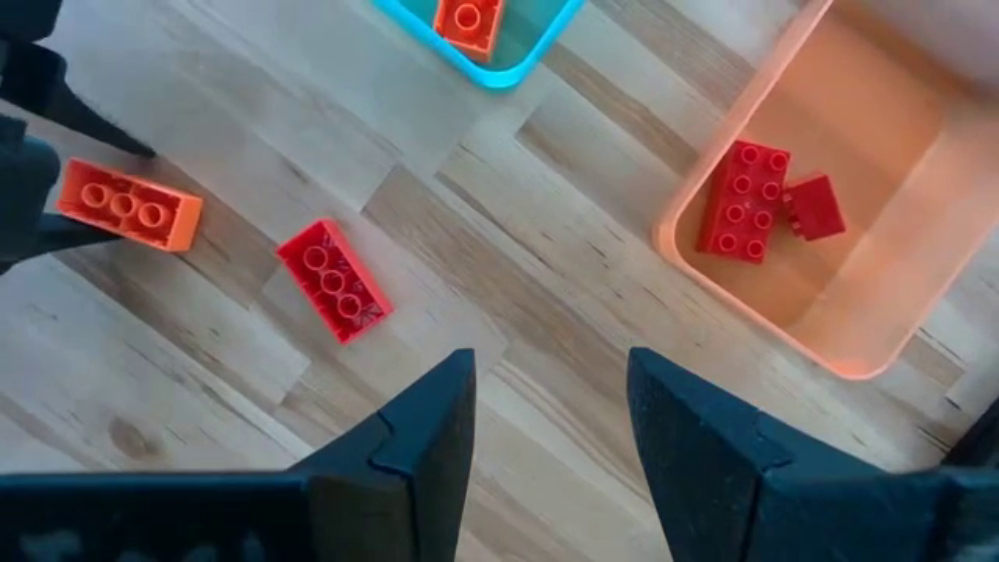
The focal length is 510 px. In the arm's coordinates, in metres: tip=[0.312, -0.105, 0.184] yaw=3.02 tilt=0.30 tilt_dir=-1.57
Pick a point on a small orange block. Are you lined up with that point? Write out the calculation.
Small orange block: at (116, 202)
Where the gripper would land: (540, 294)
Offset right in the picture ≈ -0.234 m
Offset up in the picture ≈ 0.052 m
Picture right, in the arm's axes = (cos(yaw), sin(yaw)) = (cos(3.02), sin(3.02)) = (-0.993, 0.121)
Picture up, in the arm's axes = (-sin(yaw), cos(yaw)) = (-0.121, -0.993)
Move = offset right × picture right + offset up × picture up = -0.234 × (-0.993, 0.121) + 0.052 × (-0.121, -0.993) = (0.226, -0.080) m
Target = tip + move = (0.312, -0.105) + (0.226, -0.080) = (0.538, -0.185) m
Distance to move = √(0.226² + (-0.080)²) = 0.240 m
Lined up (within 0.02 m)? 0.240 ≥ 0.02, so no
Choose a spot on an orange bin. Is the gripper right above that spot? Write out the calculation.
Orange bin: at (868, 96)
Where the gripper would land: (540, 294)
Offset right in the picture ≈ 0.191 m
Offset up in the picture ≈ 0.117 m
Picture right, in the arm's axes = (cos(yaw), sin(yaw)) = (cos(3.02), sin(3.02)) = (-0.993, 0.121)
Picture up, in the arm's axes = (-sin(yaw), cos(yaw)) = (-0.121, -0.993)
Move = offset right × picture right + offset up × picture up = 0.191 × (-0.993, 0.121) + 0.117 × (-0.121, -0.993) = (-0.204, -0.093) m
Target = tip + move = (0.312, -0.105) + (-0.204, -0.093) = (0.108, -0.198) m
Distance to move = √((-0.204)² + (-0.093)²) = 0.224 m
Lined up (within 0.02 m)? 0.224 ≥ 0.02, so no
